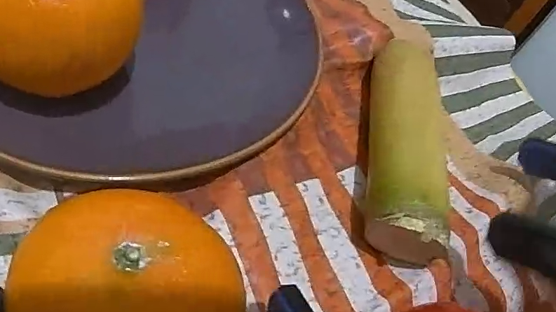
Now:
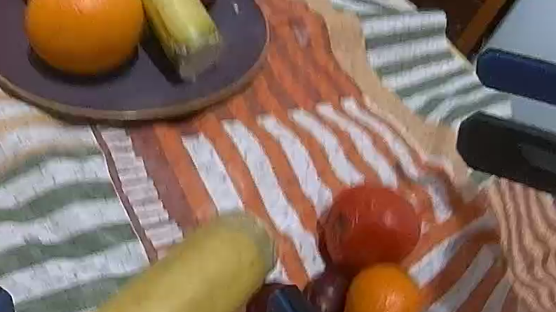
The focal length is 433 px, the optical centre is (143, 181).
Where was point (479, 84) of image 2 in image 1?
[548, 127]
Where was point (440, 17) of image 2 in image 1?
[508, 37]
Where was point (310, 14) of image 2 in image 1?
[371, 21]
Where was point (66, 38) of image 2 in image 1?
[22, 49]
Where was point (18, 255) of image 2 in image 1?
out of view
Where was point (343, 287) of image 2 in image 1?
out of view
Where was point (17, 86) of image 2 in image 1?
out of view
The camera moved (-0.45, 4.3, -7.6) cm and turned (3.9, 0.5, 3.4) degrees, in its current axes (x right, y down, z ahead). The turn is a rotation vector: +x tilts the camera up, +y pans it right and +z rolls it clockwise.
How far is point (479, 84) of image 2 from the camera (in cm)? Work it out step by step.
Match in image 1: (548, 127)
Lens distortion: too large to triangulate
Depth ≈ 29.1 cm
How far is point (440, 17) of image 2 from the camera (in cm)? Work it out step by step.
Match in image 1: (508, 37)
Lens distortion: too large to triangulate
Depth ≈ 31.3 cm
